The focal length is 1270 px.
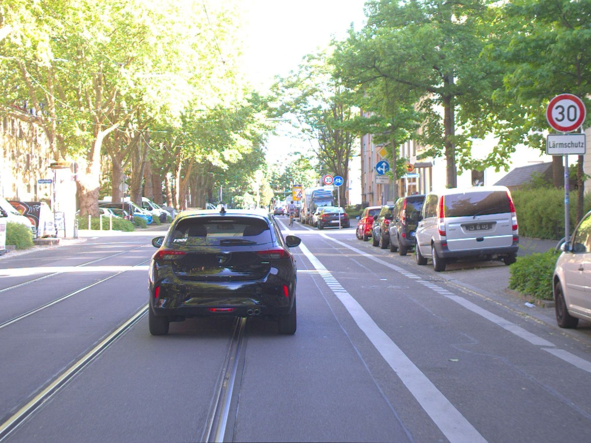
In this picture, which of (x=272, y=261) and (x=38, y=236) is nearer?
(x=272, y=261)

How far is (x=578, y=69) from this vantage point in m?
19.7

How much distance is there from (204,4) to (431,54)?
42490mm

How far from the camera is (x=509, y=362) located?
12874mm

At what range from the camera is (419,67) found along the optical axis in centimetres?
3570

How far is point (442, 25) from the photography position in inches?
1300

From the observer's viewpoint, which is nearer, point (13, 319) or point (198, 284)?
point (198, 284)

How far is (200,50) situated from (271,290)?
61841 mm

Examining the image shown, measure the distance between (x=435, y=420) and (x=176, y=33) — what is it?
65.8 m

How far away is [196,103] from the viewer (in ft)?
254

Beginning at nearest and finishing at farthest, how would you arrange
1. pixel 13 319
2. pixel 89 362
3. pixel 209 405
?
pixel 209 405 → pixel 89 362 → pixel 13 319

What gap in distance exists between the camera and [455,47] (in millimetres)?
34411

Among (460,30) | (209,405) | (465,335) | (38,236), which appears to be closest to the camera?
(209,405)

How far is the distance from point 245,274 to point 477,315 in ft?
18.6

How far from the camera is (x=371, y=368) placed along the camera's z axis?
1197 centimetres

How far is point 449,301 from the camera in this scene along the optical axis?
20.6 meters

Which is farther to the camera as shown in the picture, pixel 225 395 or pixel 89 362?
pixel 89 362

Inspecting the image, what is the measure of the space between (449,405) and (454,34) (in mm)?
25450

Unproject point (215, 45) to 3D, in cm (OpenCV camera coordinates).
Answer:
(-486, -1058, 7660)

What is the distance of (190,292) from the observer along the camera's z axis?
1356 centimetres

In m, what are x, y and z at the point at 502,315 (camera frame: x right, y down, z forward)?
(3.02, 1.36, 18.53)

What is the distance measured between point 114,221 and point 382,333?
6099cm

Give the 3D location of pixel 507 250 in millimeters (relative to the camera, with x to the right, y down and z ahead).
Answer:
(4745, 643, 28393)
